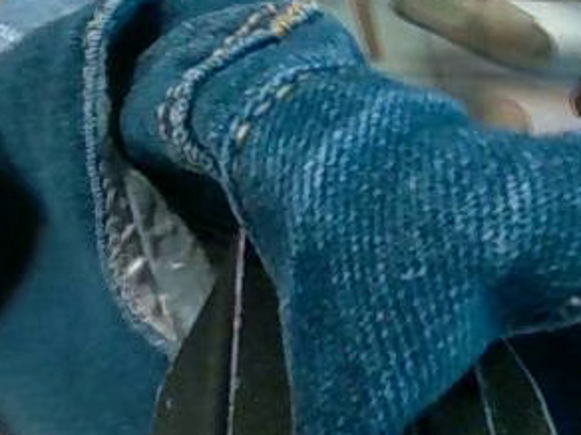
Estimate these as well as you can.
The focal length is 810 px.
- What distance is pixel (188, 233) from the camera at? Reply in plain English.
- Relative to the camera, pixel (188, 233) sits at a depth of 115 mm.
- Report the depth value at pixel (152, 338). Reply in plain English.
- Along the camera's viewing axis, pixel (152, 338) is 120 mm out.
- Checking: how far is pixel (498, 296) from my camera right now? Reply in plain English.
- The distance between the camera and pixel (498, 296) comes out to 65 mm.
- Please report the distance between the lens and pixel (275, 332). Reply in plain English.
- By my estimate, pixel (275, 332) is 73 mm from the camera.
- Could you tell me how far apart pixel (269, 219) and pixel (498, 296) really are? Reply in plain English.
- A string stretched from pixel (269, 219) to pixel (498, 296) would measure 20 mm.
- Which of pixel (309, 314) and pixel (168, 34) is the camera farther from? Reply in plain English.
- As for pixel (309, 314) and pixel (168, 34), the farther away is pixel (168, 34).
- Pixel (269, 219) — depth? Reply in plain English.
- Along the camera's viewing axis, pixel (269, 219) is 70 mm out.
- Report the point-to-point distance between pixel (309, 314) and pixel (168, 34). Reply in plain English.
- Measured point to point, pixel (309, 314) and pixel (168, 34) are 61 mm apart.
